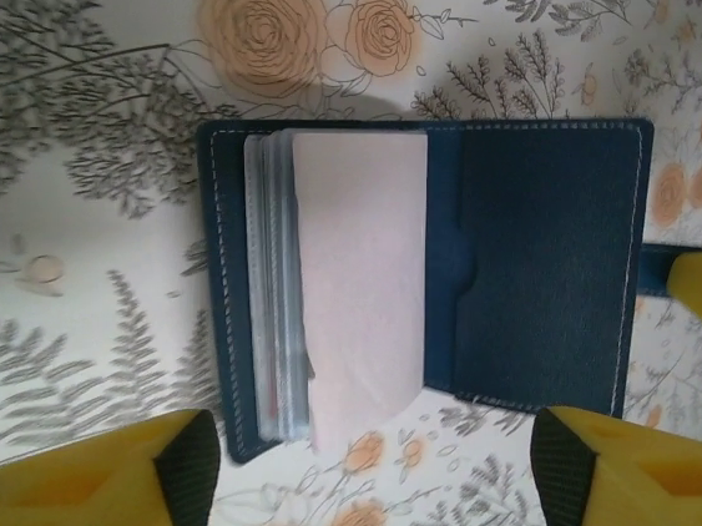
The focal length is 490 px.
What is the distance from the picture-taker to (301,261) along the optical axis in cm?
13.6

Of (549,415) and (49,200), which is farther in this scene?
(49,200)

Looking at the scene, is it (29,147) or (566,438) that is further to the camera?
(29,147)

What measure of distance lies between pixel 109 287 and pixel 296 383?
5.9 centimetres

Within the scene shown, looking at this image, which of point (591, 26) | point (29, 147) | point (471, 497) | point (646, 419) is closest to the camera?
point (29, 147)

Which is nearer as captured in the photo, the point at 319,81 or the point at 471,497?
the point at 319,81

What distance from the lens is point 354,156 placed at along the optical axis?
0.137 metres

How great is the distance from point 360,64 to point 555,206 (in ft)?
0.262

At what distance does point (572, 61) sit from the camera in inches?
8.47

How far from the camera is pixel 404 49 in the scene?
0.169 m

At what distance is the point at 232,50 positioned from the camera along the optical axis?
0.459ft

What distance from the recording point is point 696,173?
11.68 inches

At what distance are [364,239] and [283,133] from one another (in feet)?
0.130

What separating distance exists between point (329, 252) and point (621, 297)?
3.79 inches

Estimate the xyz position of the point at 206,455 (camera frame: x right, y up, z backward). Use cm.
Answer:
(-2.7, -3.6, -9.3)

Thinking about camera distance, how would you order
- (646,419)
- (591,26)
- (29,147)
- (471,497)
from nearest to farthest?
(29,147)
(591,26)
(471,497)
(646,419)

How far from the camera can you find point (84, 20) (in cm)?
12.1

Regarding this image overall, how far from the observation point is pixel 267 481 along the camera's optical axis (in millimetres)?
180

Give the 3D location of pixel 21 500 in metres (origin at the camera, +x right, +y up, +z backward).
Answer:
(-0.044, -0.031, -0.066)

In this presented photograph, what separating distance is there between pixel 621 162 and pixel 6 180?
0.560ft

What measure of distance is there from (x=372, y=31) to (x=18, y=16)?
9.9 centimetres

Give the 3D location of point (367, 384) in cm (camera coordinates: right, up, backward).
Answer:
(0.5, -3.8, -15.4)

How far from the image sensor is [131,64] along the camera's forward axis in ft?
0.419
